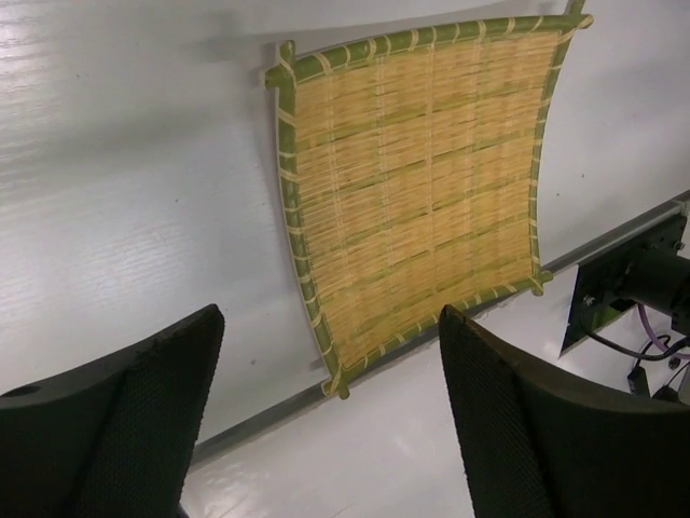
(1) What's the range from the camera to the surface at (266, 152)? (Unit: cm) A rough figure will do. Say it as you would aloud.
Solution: twenty-three centimetres
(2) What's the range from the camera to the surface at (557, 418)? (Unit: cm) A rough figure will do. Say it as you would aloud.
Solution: six centimetres
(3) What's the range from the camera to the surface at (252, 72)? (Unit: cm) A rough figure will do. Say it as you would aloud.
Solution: twenty-one centimetres
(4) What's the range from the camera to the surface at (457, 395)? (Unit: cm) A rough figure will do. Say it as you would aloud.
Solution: twelve centimetres
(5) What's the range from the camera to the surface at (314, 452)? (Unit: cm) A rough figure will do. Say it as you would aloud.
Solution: thirty-four centimetres
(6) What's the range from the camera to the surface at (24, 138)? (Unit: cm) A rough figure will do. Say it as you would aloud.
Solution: seventeen centimetres
